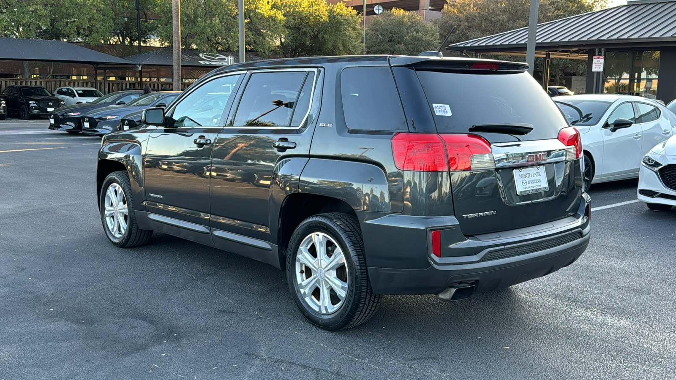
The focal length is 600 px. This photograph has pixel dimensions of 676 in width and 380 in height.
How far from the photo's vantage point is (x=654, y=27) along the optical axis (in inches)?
798

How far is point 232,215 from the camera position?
4852mm

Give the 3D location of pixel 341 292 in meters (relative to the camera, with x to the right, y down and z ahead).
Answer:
(0.02, 0.69, 4.08)

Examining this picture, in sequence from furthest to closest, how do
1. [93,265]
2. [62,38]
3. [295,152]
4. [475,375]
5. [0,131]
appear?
[62,38] > [0,131] > [93,265] > [295,152] > [475,375]

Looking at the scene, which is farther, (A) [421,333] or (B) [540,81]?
(B) [540,81]

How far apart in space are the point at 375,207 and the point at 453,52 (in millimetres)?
42500

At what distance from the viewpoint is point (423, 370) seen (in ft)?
11.7

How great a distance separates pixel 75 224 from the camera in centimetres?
728

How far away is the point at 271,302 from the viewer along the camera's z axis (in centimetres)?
472

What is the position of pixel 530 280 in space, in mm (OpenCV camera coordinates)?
(1693, 801, 5320)

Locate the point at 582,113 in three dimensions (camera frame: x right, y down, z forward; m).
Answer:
(3.97, -1.24, 9.81)

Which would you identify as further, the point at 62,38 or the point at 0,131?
the point at 62,38

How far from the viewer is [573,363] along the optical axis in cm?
369

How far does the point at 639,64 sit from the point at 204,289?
22.1 m

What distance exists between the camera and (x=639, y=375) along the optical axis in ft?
11.5

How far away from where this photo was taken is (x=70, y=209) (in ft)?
26.8

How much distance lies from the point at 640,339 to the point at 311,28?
41650mm

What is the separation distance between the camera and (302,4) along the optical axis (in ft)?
138

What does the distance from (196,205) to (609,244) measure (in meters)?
4.36

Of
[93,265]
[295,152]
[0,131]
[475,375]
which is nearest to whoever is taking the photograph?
[475,375]

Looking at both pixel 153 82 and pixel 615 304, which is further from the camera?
pixel 153 82

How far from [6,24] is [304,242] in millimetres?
33844

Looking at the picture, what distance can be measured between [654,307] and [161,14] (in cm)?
3763
